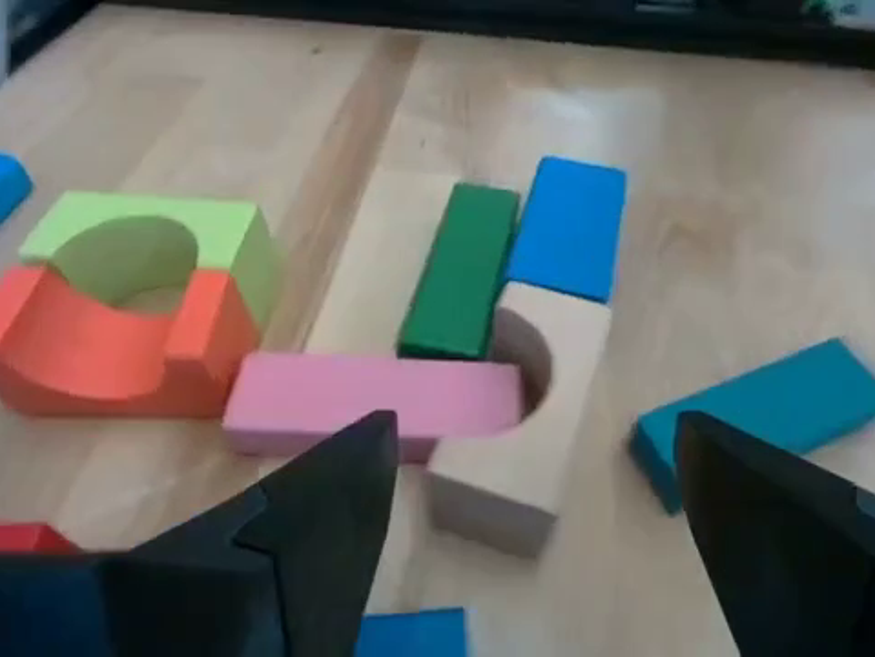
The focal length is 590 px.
* **the red arch near (86,347) horizontal offset from tool tip:** left: 12 cm
* **lateral correction for the green bar:** left
* **the red arch near (86,347) offset from the gripper tips along pointing direction:** 5 cm
* **forward gap from the jaw tips along the approach axis to the green bar:** 8 cm
* **fingertips to the blue block:** 9 cm
* **distance from fingertips to the bare-wood arch near (522,438):** 2 cm
